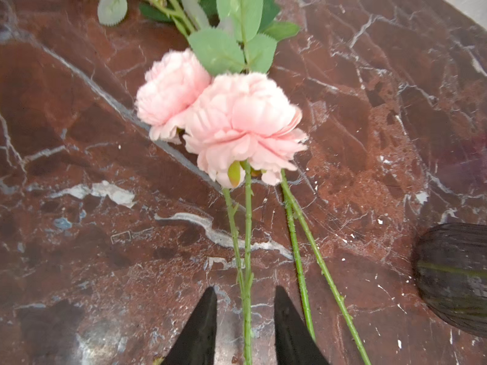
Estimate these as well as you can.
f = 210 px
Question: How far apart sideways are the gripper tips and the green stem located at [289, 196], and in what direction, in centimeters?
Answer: Close to 4.5 centimeters to the right.

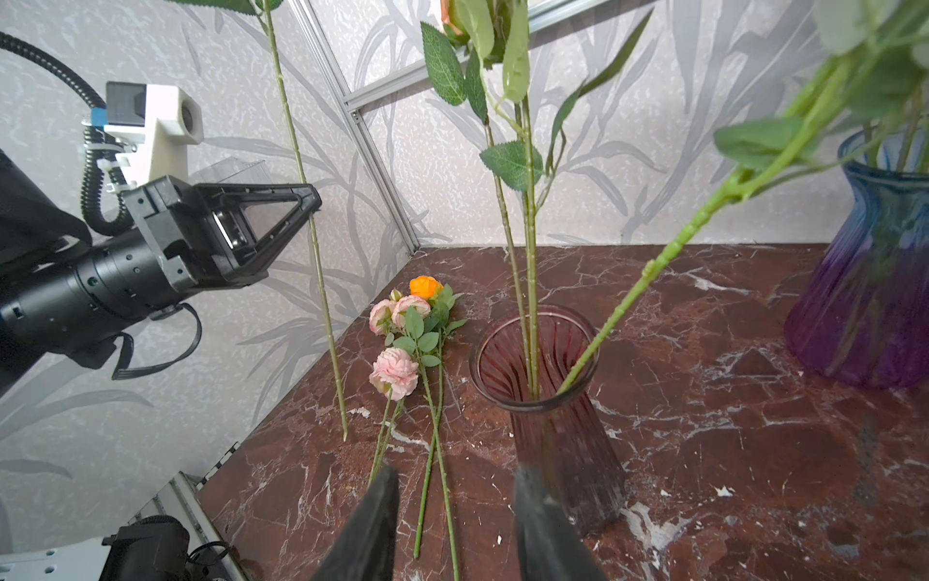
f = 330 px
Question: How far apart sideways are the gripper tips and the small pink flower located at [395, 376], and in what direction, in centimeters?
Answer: Close to 8.0 centimeters to the left.

